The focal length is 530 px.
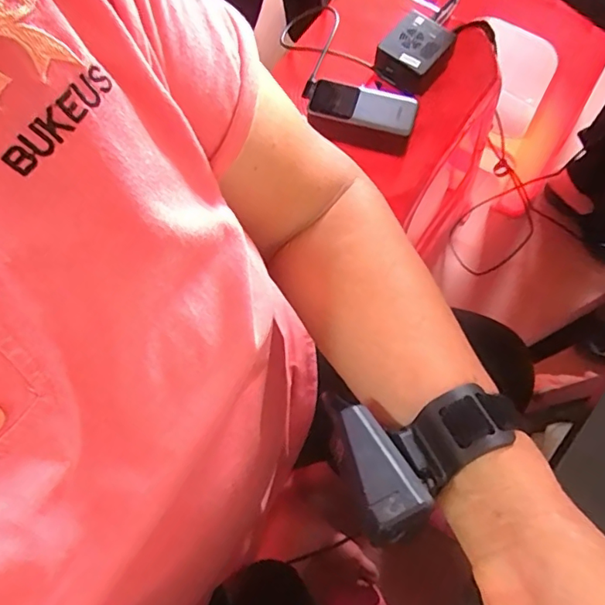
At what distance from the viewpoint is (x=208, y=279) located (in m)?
0.250

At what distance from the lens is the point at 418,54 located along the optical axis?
0.654m

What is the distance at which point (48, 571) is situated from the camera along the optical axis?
0.685 ft

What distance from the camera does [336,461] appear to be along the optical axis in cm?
28.8

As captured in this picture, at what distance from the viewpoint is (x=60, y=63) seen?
17.2 cm

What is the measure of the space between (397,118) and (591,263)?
2.154ft

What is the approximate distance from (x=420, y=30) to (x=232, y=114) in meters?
0.517

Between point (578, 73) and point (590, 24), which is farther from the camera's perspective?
point (578, 73)

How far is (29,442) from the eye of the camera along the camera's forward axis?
200 mm

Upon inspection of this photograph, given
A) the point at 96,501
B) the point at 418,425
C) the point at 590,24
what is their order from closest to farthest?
the point at 96,501
the point at 418,425
the point at 590,24

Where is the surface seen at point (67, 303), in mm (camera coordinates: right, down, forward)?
(-88, 0, 199)

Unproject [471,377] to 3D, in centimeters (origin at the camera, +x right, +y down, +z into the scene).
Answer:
(9.0, 4.0, 28.2)

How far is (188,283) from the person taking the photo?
23.8 cm

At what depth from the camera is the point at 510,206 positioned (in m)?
1.086

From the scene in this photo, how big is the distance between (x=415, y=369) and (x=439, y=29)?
546mm

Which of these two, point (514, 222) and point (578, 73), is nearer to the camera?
point (578, 73)

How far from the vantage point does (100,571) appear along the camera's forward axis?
23.5cm

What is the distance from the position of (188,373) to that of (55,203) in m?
0.096

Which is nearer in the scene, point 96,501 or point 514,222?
point 96,501

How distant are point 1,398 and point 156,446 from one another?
0.073m

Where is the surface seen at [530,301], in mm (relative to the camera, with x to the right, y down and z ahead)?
(481, -2, 1113)

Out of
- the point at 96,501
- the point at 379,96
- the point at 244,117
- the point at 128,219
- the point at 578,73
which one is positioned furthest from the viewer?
the point at 578,73

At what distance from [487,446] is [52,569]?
200 mm
